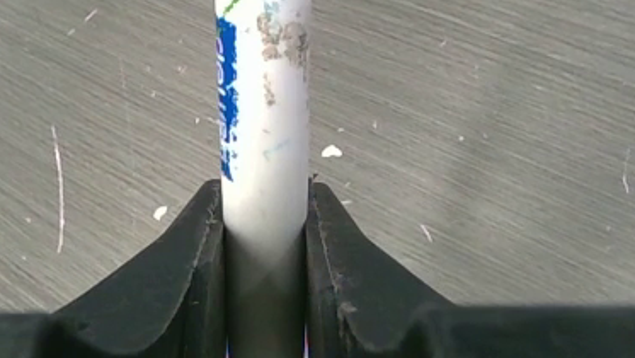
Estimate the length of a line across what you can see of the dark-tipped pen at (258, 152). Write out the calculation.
Real span ≈ 1.5 cm
Opposite edges: (220, 152), (308, 152)
Span in pixels = 308 − 220 = 88 px
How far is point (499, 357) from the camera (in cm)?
3.3
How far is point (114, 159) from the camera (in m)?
0.404
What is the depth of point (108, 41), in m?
0.422
